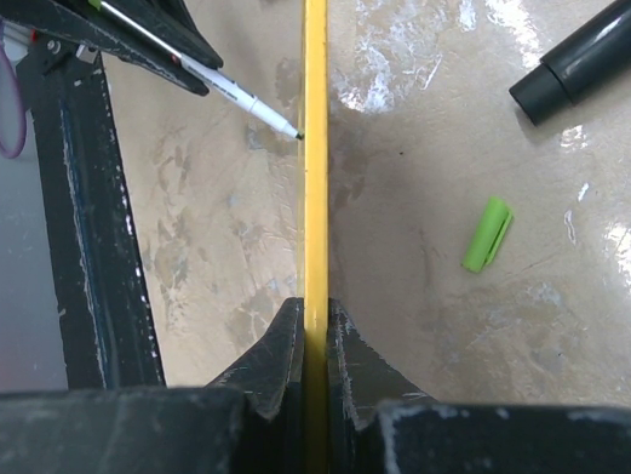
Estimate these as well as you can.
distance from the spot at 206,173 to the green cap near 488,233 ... 22.5 cm.
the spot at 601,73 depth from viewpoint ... 22.8 cm.
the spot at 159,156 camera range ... 41.3 cm.
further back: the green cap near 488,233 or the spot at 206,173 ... The spot at 206,173.
